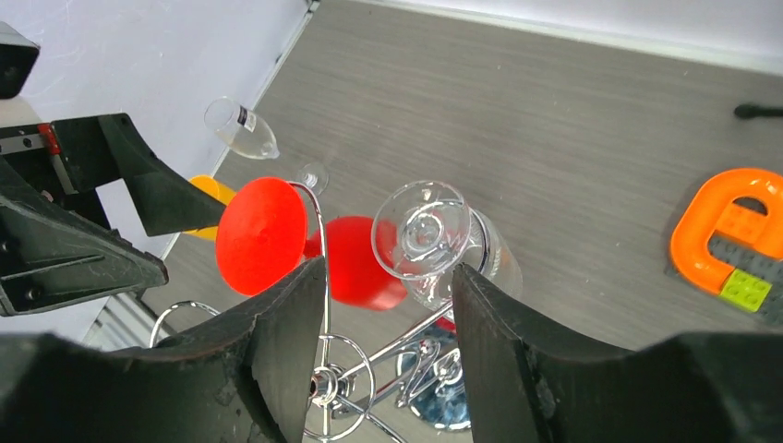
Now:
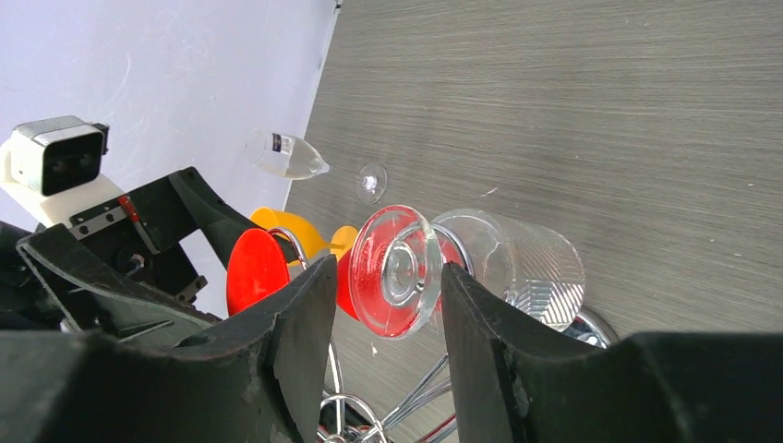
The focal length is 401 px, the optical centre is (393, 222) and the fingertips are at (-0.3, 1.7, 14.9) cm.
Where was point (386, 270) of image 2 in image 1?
[407, 228]
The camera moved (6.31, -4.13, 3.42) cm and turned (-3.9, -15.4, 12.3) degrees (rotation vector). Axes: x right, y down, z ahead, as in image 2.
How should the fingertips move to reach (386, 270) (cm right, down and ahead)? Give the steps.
Same point in image 1: (407, 228)
Lens distortion: small
With the camera's turn undone = (407, 228) rotated by (3.9, 15.4, -12.3) degrees = (516, 185)
Disparity in x = 516 - 386 = 130 px
Pixels from centre = 516 - 393 = 123 px
Depth = (focal length * move right - pixels from centre * move ahead) / disparity = (401 * 6.31 - 123 * 3.42) / 130 = (2530.31 - 420.66) / 130 = 2109.65 / 130 = 16.2 cm
Right of the camera = (x - centre x) * depth / focal length = (386 - 393) * 16.2 / 401 = -0.3 cm
Down from the camera = (y - centre y) * depth / focal length = (270 - 222) * 16.2 / 401 = 1.9 cm
From the fingertips = (right, down, depth) - fingertips = (-0.3, 1.9, 16.2) - (-0.3, 1.7, 14.9) = (0.0, 0.2, 1.3) cm
If I closed now, would that point be between the fingertips? maybe
